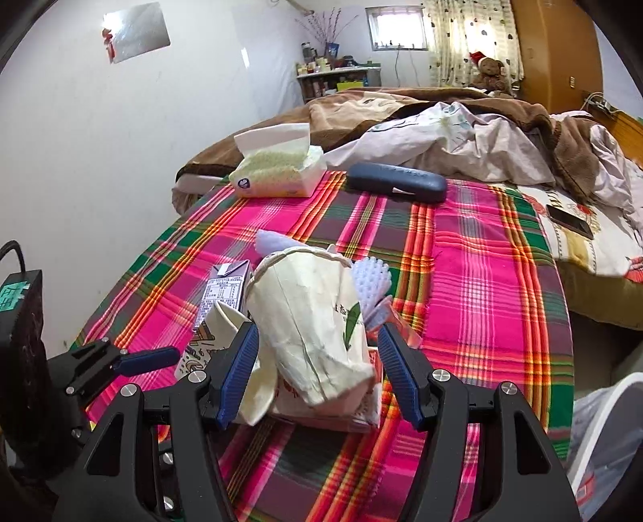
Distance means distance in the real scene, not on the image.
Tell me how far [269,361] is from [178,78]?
1.630 m

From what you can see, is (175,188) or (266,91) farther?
(266,91)

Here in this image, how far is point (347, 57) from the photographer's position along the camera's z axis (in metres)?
1.726

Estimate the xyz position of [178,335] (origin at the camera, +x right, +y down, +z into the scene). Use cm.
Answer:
(-14.2, 7.2, 22.3)

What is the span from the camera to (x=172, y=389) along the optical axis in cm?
6.5

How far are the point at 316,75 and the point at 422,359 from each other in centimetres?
258.5

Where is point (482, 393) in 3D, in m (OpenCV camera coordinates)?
(0.060, 0.045, 0.064)

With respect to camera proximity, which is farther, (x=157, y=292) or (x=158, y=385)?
(x=157, y=292)

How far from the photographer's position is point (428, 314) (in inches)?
7.49

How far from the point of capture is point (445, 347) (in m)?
0.167

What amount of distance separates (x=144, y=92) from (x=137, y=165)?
0.427 m

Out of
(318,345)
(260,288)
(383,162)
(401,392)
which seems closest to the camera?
(401,392)

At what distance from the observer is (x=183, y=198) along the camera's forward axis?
0.729 m

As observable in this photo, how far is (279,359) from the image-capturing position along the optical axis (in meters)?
0.115

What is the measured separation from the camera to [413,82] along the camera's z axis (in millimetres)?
1796

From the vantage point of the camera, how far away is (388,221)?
28.7 cm

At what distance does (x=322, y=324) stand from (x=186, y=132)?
155.3cm

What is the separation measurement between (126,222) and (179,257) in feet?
3.526

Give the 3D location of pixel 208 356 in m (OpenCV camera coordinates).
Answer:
(-0.073, 0.062, 0.152)

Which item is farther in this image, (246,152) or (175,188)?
(175,188)

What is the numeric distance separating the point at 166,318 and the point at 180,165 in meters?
1.332

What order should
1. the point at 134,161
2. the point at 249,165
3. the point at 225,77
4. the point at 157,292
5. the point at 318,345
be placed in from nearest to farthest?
the point at 318,345
the point at 157,292
the point at 249,165
the point at 134,161
the point at 225,77

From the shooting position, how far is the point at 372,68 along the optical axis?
5.321 ft
